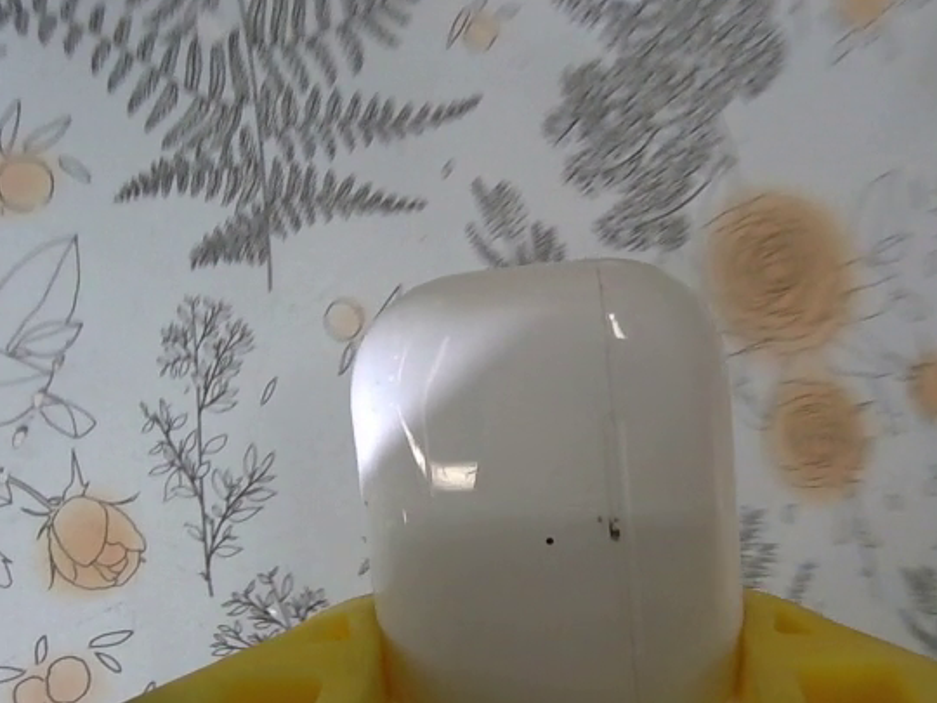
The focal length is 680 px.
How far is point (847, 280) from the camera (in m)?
0.173
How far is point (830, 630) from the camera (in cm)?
7.8
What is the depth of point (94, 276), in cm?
13.5
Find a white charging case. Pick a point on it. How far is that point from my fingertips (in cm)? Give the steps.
Where the fingertips would meet: at (558, 634), depth ≈ 9.3 cm
White charging case: at (542, 403), depth ≈ 7.3 cm
Forward = object depth - fingertip depth = 7.3 - 9.3 = -2.0 cm
Right of the fingertips ≈ -0.2 cm
Down from the fingertips ≈ -3.3 cm
Straight-line distance = sqrt(forward^2 + right^2 + down^2) = sqrt((-2.0)^2 + (-0.2)^2 + (-3.3)^2) = 3.9 cm
